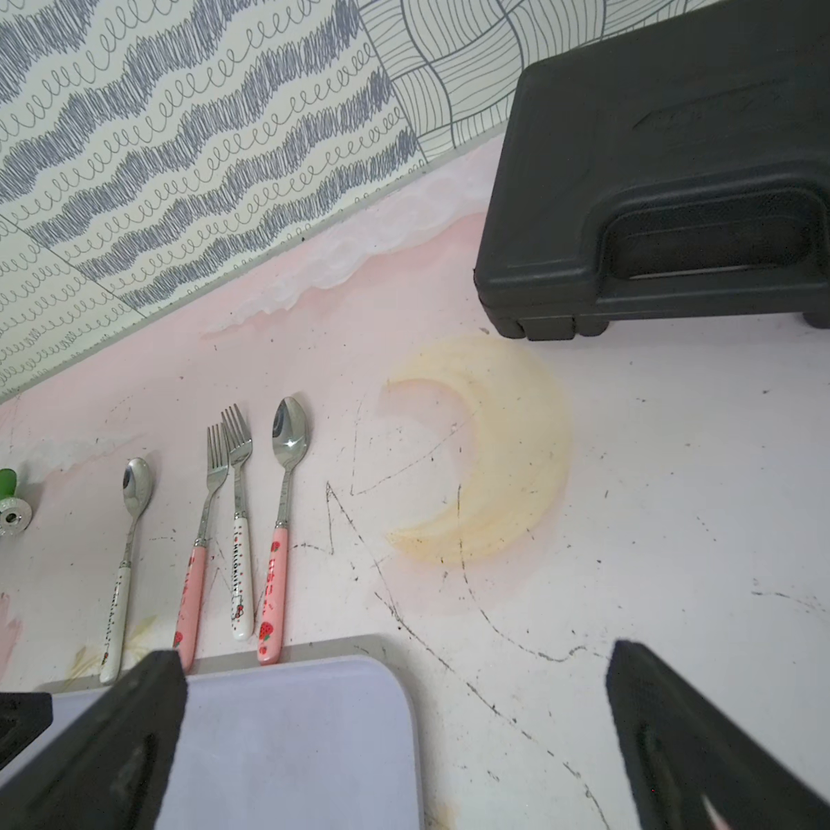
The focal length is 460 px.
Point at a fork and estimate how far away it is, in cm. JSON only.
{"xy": [232, 422], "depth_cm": 42.3}
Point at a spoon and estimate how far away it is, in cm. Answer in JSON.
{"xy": [292, 422], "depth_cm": 36.9}
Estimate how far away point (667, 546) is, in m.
0.229
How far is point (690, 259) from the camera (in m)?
0.256
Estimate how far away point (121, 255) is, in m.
0.546
